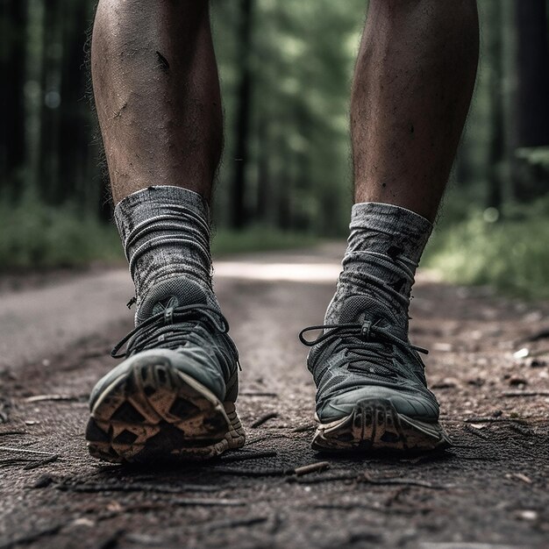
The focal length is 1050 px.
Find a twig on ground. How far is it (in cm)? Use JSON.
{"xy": [135, 488], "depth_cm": 75.5}
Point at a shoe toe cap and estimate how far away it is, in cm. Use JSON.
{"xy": [380, 393], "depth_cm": 82.6}
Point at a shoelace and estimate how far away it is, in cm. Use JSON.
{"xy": [364, 341], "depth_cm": 89.8}
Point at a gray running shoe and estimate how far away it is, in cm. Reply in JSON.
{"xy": [168, 383], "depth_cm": 74.9}
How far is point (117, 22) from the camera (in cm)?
92.5
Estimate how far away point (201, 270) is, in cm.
88.8
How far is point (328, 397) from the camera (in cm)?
85.3
